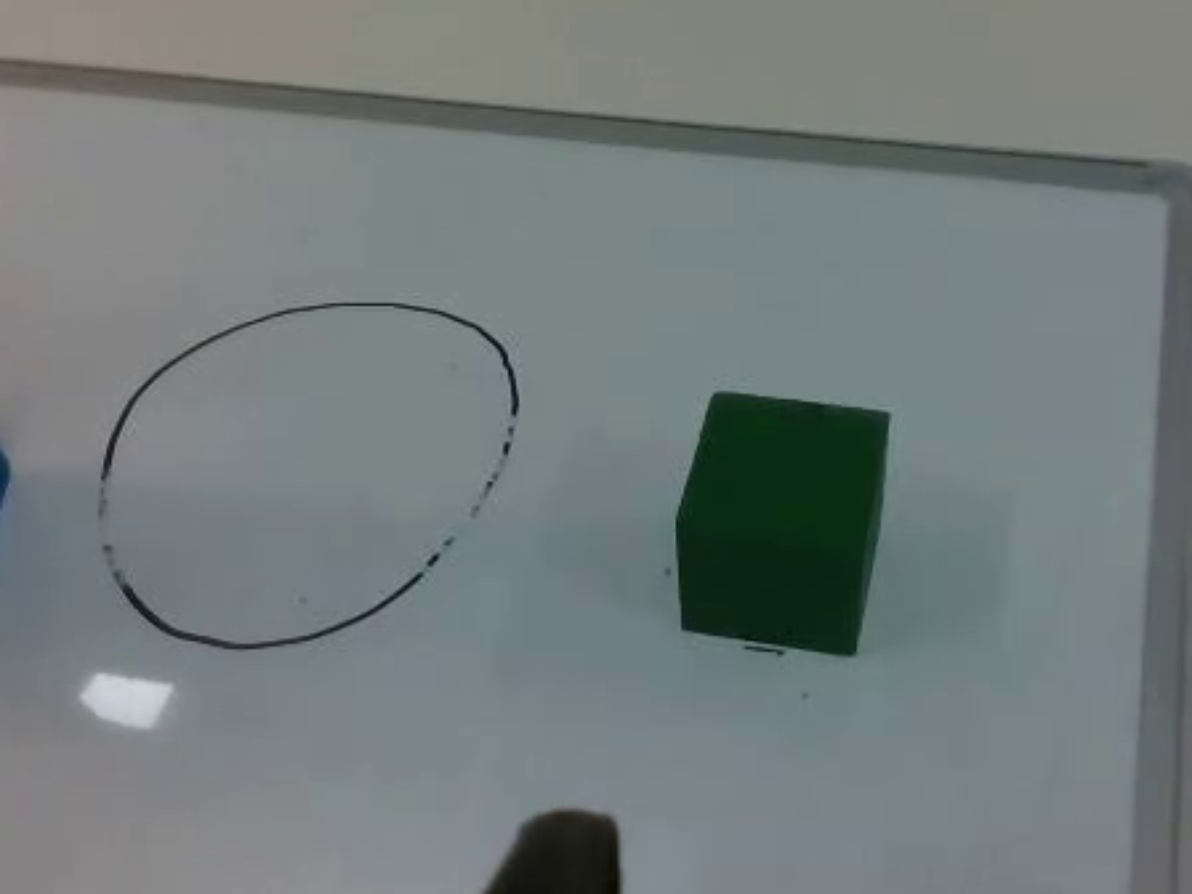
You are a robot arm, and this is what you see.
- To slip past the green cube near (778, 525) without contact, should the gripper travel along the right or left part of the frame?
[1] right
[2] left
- 2
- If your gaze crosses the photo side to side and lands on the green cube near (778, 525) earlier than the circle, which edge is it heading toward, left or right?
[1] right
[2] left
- 2
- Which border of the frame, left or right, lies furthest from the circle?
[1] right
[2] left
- 1
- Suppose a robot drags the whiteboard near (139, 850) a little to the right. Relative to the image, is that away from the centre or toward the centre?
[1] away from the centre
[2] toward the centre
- 2
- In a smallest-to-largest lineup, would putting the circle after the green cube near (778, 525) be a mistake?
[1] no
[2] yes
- 1
